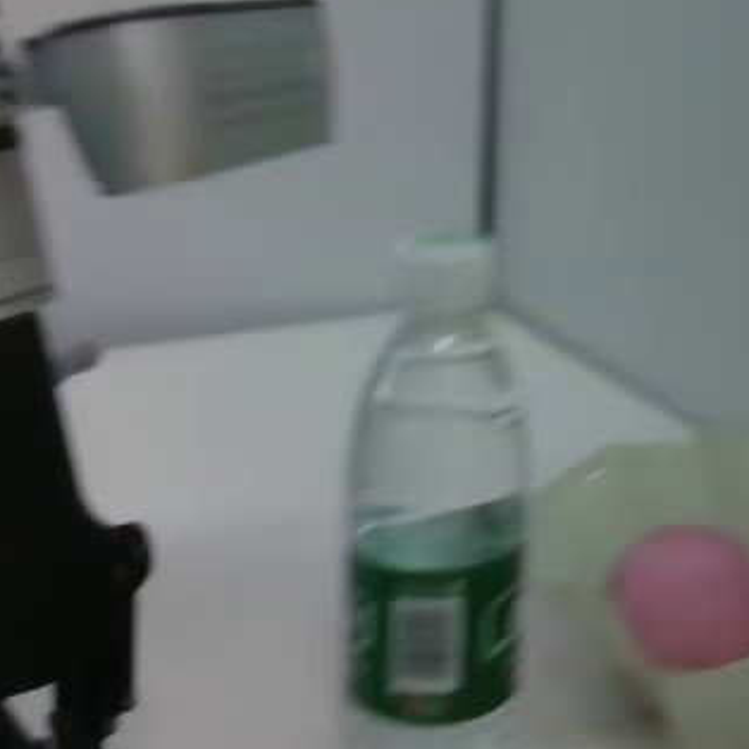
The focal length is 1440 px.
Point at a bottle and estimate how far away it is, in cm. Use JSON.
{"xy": [442, 440], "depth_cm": 44.7}
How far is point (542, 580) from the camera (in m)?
0.509
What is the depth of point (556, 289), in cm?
94.2
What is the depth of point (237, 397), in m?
0.837
